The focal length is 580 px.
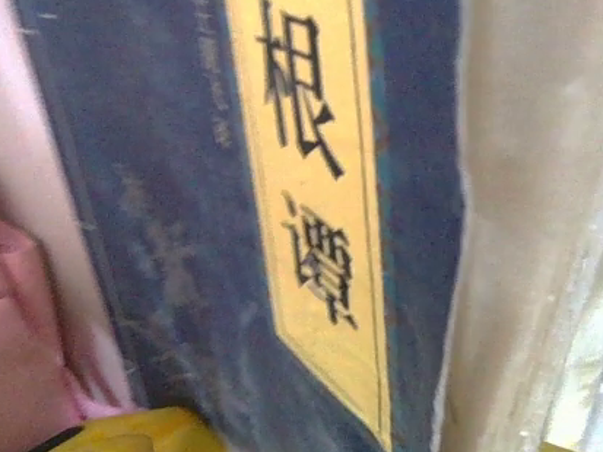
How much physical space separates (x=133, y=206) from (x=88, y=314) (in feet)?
0.228

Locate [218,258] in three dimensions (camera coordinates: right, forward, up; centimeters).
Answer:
(-1.8, 12.2, -0.7)

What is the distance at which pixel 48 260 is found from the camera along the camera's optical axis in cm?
19.3

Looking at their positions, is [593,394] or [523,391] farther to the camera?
[593,394]

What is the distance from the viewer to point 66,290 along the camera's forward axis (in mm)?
195

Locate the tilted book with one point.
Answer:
(301, 129)

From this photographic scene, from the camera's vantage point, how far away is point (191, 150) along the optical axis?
11.6 cm

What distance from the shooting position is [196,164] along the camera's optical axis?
116mm

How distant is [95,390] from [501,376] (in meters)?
0.176

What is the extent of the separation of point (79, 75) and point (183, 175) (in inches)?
1.49

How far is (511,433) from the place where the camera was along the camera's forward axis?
74mm

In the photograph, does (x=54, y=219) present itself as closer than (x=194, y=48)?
No

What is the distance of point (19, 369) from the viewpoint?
0.186 metres

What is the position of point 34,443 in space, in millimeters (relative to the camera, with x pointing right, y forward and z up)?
(-87, 184, -71)

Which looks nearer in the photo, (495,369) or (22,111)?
(495,369)

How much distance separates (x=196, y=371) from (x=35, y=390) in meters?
0.074

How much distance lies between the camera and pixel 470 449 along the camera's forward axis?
0.246 feet

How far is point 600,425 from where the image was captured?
0.310 ft
